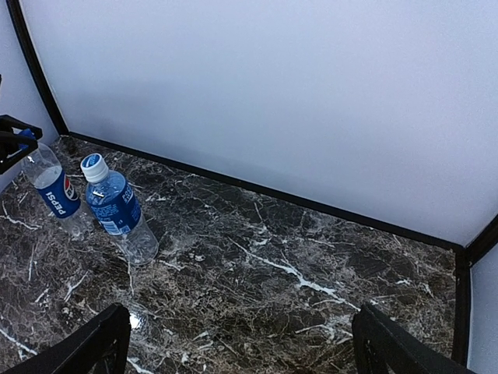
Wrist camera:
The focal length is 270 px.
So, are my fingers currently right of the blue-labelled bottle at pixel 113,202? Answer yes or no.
yes

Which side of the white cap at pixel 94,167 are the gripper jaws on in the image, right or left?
right

